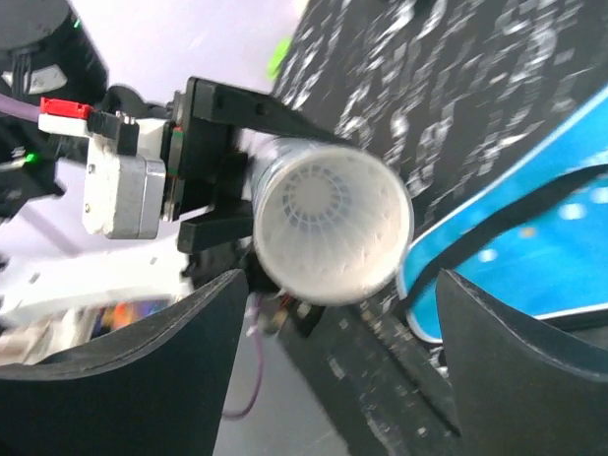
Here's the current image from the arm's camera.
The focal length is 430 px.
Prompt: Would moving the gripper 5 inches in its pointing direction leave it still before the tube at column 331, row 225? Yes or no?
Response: no

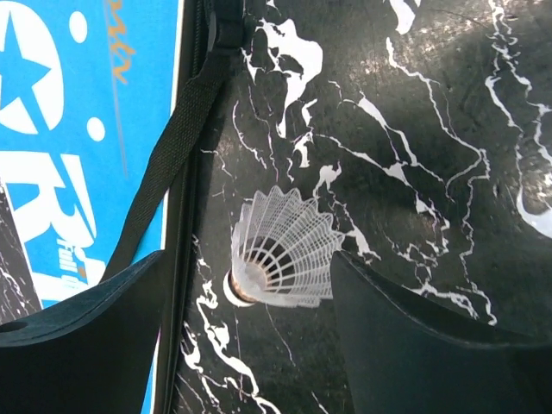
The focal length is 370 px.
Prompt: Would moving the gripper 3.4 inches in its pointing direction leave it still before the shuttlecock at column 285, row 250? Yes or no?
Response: no

